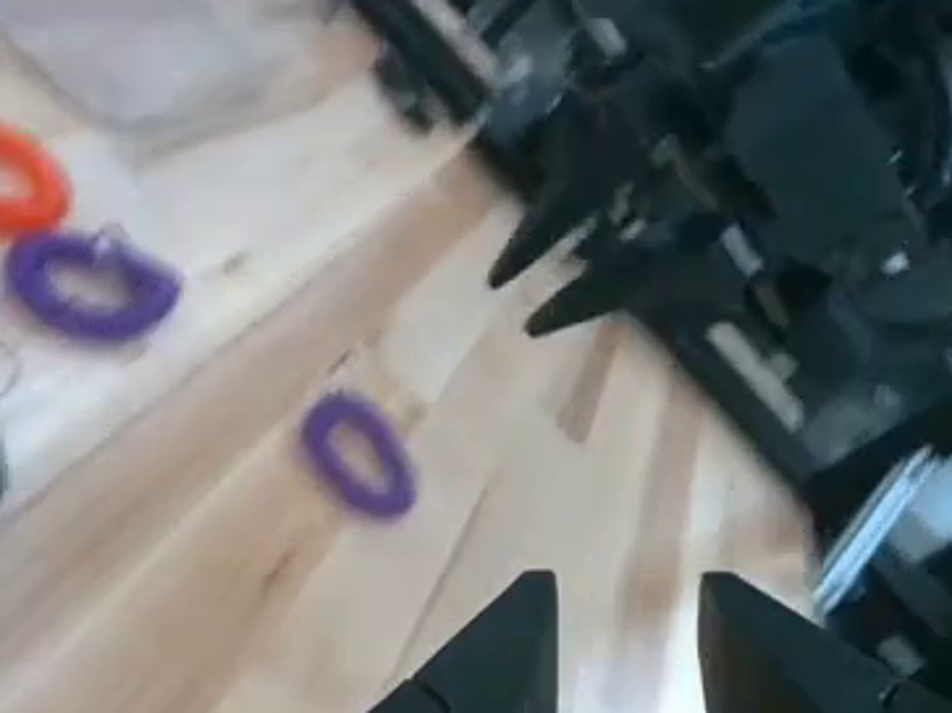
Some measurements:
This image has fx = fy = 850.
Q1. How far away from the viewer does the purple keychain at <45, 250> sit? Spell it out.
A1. Twenty-eight centimetres

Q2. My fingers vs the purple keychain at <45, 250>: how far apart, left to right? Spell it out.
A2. Left: eighteen centimetres

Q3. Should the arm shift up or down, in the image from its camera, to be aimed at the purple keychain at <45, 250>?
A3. Up

